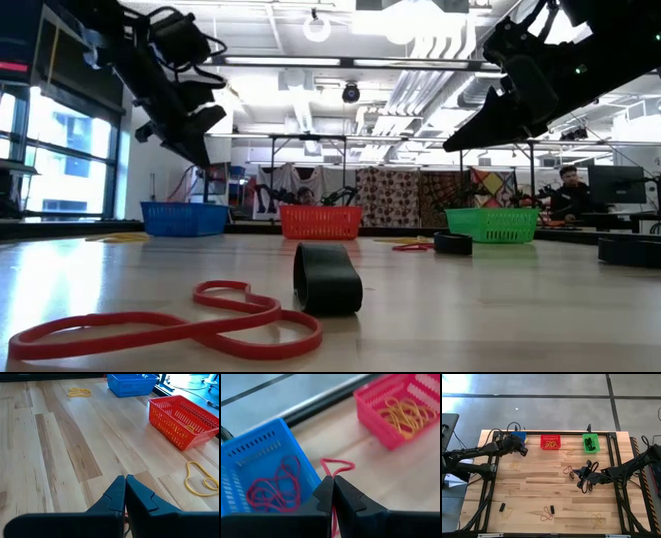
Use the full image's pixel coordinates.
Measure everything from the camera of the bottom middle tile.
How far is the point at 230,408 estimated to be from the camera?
56.16 inches

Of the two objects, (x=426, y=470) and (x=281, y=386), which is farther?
(x=281, y=386)

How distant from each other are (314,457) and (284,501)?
8.3 cm

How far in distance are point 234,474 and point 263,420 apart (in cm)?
130.9

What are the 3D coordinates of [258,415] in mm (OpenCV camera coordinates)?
(-701, -394, 1394)

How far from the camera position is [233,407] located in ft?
4.713

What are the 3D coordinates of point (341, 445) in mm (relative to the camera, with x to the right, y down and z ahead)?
(18, -18, 259)

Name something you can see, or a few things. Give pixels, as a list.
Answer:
- thin red rubber band [336,466]

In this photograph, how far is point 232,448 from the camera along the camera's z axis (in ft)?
0.656

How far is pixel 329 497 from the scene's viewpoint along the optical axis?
2.79 inches

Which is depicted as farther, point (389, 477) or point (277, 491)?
point (389, 477)

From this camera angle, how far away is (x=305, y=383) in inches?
63.16

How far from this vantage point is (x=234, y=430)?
1.312m

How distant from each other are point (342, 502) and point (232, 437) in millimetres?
254

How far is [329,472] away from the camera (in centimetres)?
23.7

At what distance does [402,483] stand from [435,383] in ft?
0.613

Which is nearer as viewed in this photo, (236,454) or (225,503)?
(225,503)

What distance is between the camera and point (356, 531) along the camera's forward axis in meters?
0.059
